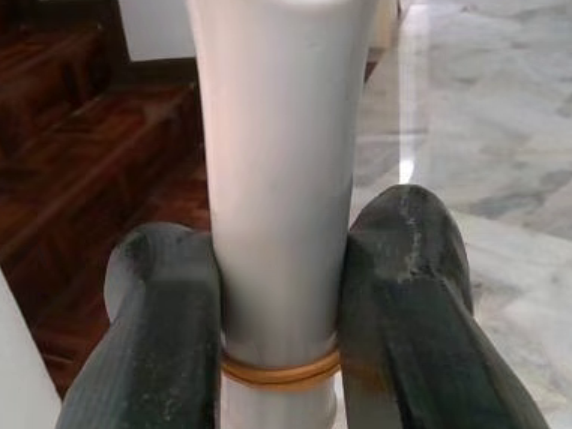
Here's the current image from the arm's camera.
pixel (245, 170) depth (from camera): 7.7cm
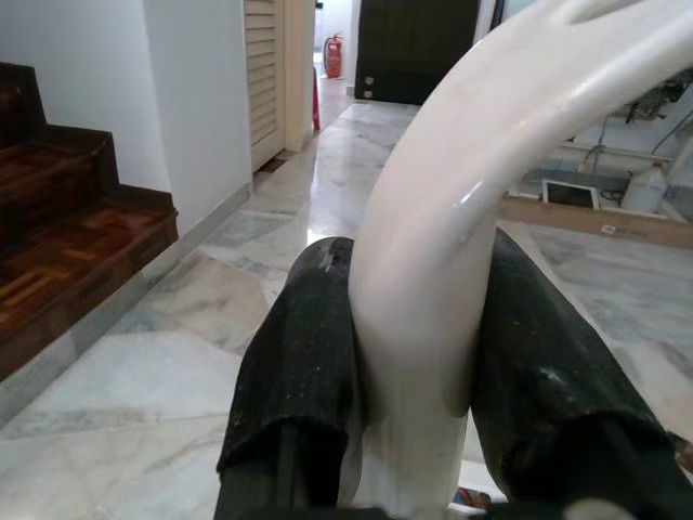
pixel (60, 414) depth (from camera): 94.0cm
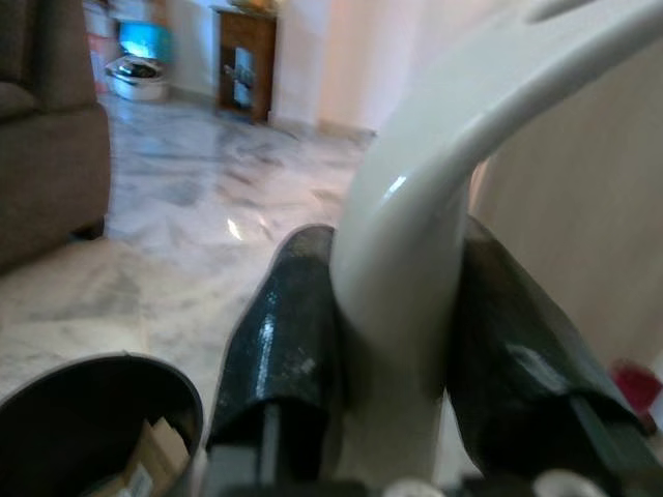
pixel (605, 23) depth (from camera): 6.9cm
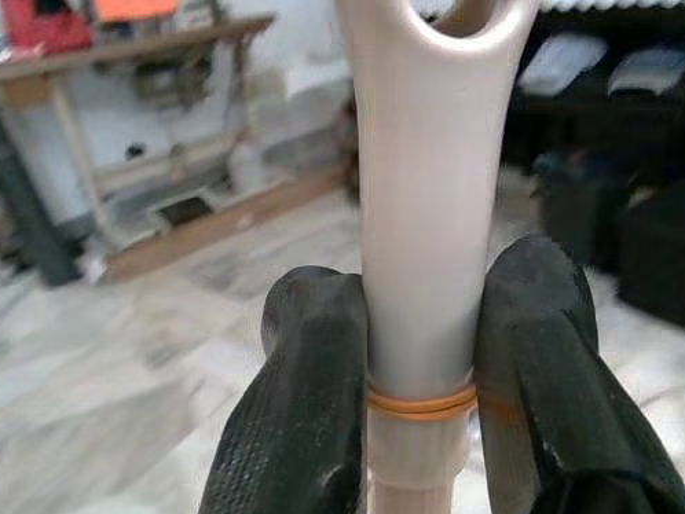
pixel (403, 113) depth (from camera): 7.2cm
